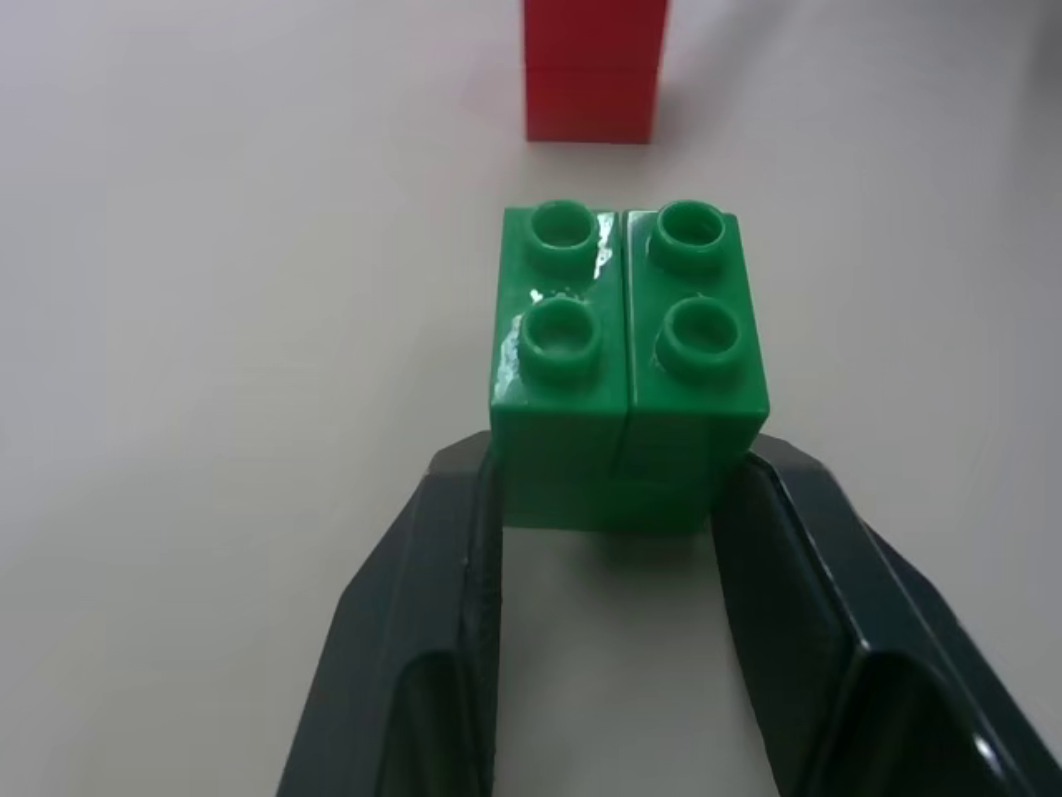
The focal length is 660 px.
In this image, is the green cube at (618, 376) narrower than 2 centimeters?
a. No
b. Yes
a
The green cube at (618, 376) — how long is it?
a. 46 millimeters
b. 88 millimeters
a
